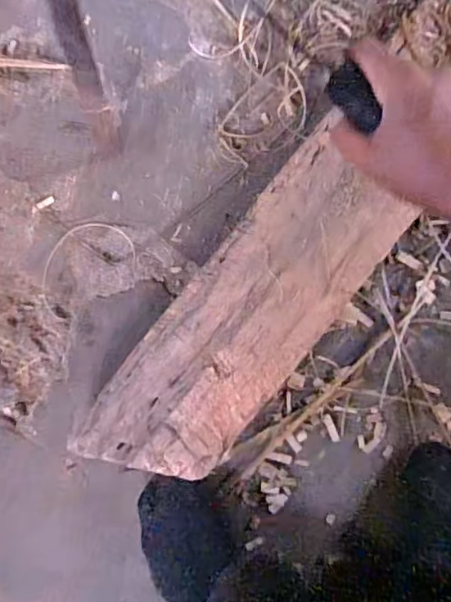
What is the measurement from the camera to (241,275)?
0.47 m

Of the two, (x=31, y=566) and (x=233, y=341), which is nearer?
(x=233, y=341)

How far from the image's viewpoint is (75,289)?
53.1 centimetres

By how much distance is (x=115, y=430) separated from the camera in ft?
1.59

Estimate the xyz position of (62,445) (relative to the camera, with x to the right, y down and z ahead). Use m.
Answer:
(-0.154, 0.135, 0.543)

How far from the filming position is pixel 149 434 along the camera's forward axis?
484mm

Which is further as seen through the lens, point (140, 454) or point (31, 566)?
point (31, 566)

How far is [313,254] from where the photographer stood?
472mm

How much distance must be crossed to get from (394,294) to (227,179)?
0.20 metres

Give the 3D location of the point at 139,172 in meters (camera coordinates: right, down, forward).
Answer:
(-0.084, -0.126, 0.526)

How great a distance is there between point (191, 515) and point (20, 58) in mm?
470

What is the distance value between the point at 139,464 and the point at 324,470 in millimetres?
177

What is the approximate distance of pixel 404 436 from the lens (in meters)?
0.53

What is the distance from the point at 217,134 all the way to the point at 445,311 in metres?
0.28

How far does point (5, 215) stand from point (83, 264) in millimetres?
88

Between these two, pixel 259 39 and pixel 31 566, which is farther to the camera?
pixel 31 566

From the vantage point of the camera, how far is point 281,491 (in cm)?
53.9

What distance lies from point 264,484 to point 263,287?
0.646 feet

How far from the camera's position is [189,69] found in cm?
51.4

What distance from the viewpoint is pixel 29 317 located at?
0.54m

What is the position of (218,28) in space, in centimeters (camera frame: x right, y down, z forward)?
(-0.7, -26.6, 50.7)
